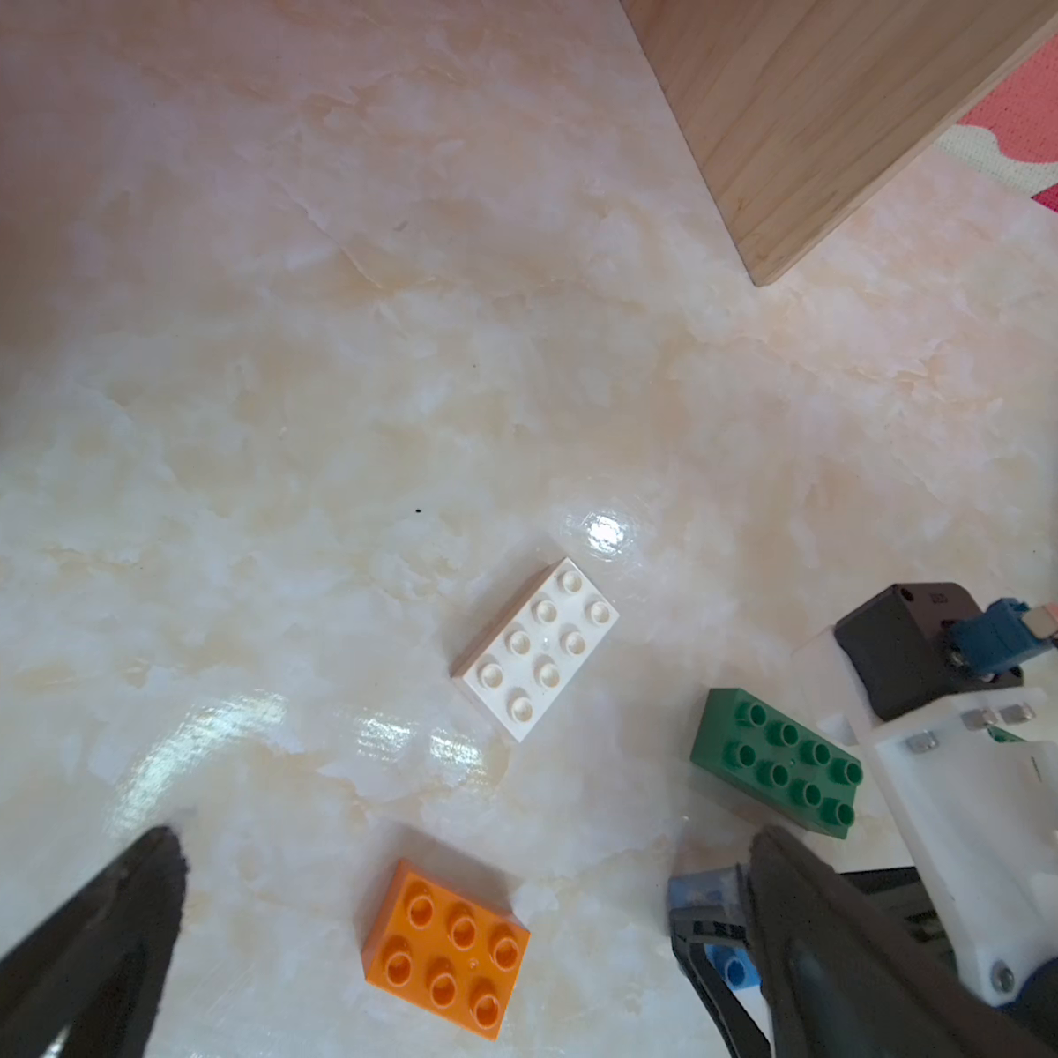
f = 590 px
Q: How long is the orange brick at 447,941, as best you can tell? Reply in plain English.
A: Maybe 51 millimeters.
